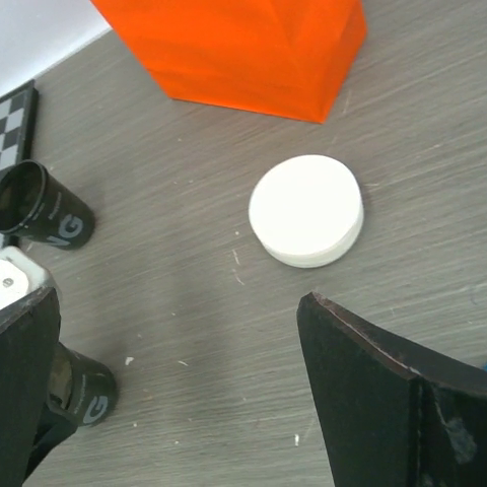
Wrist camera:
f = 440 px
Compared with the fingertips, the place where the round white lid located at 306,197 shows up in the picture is higher.
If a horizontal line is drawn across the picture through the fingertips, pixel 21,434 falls below it.
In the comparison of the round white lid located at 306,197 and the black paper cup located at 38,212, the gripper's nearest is the round white lid.
